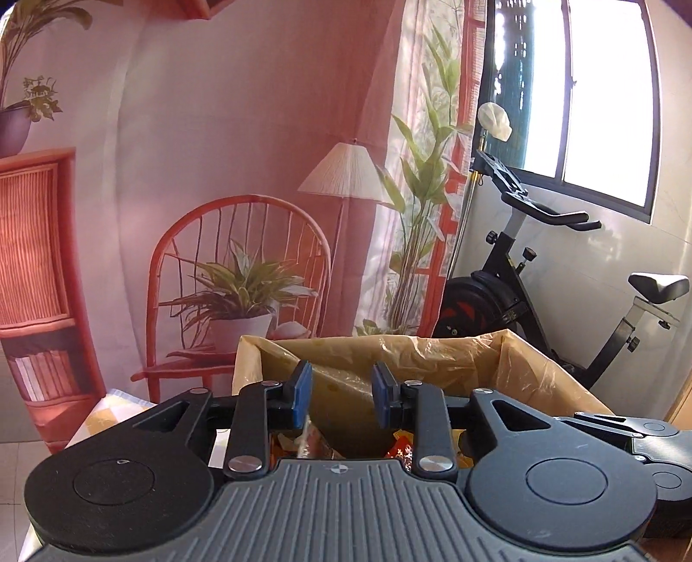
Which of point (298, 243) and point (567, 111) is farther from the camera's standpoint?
point (567, 111)

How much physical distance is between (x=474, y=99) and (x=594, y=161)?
747 mm

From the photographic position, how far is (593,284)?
100.6cm

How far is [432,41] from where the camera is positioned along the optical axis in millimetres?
653

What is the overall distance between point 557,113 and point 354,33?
1241 mm

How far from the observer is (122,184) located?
0.410 meters

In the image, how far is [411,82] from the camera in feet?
2.194

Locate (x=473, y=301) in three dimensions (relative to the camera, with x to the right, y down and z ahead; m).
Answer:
(0.538, 0.036, 1.219)

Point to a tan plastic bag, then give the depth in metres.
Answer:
(433, 359), 0.320 metres

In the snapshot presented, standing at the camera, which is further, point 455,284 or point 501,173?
point 455,284

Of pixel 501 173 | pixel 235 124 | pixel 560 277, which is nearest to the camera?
pixel 235 124

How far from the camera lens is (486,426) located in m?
0.073

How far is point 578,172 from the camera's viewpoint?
3.657ft

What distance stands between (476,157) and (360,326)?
782mm

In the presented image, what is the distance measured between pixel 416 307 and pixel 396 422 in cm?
93.4

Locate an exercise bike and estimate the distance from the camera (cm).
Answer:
(507,279), 111.4 cm

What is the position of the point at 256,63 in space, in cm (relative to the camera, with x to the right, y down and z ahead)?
(-14.7, -40.6, 45.4)

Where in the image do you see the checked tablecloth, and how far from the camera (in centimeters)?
(108,407), 40.3 centimeters

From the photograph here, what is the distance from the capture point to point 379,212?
767 mm

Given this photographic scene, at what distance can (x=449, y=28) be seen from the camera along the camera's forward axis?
0.663m
